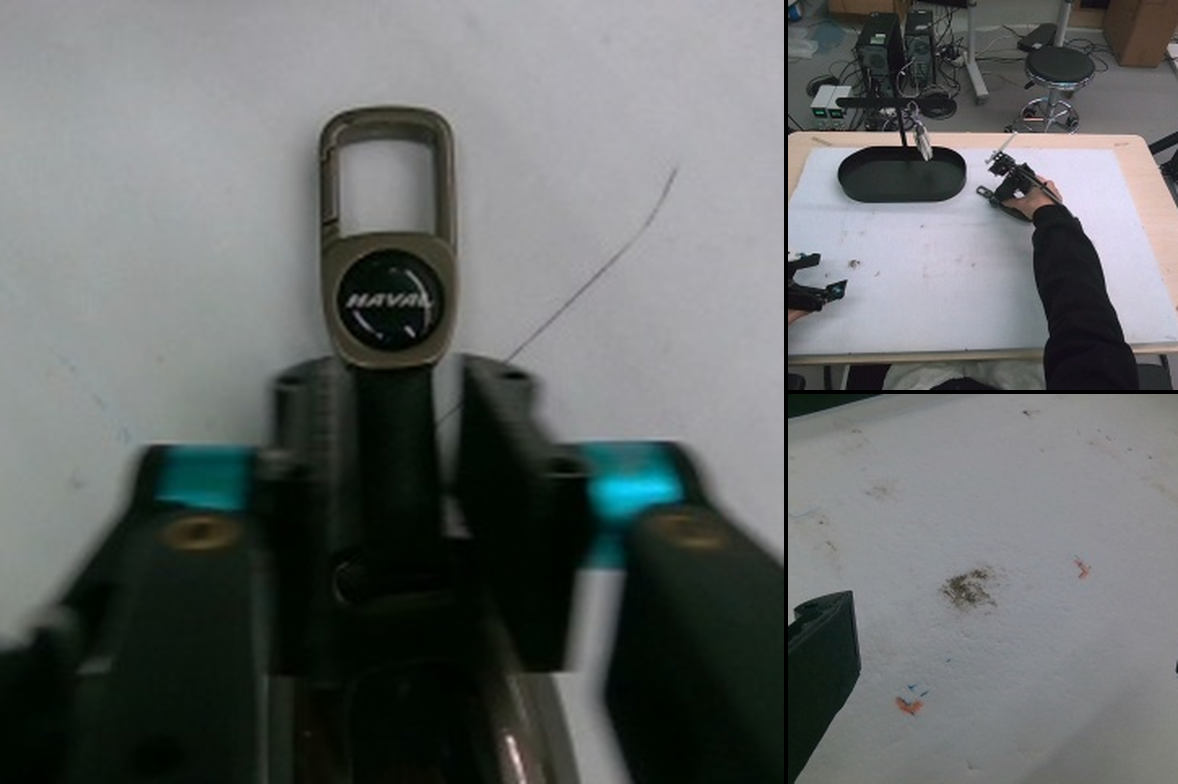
Which has the larger depth value, the HAVAL keychain at x=384, y=295 or the spot at pixel x=668, y=240? Reply in plain English. Of the HAVAL keychain at x=384, y=295 and the spot at pixel x=668, y=240, the one with the larger depth is the spot at pixel x=668, y=240.
Does the gap between the lens and the spot at pixel x=668, y=180 exceed 5 cm? Yes
What's the range from the camera to the spot at pixel x=60, y=53? (in cm) Round it. Reply in plain English. The photo places the spot at pixel x=60, y=53 at a depth of 11 cm.
Depth of the spot at pixel x=628, y=135 from the viewer? (in cm) Round it. Reply in plain English. The photo places the spot at pixel x=628, y=135 at a depth of 12 cm.
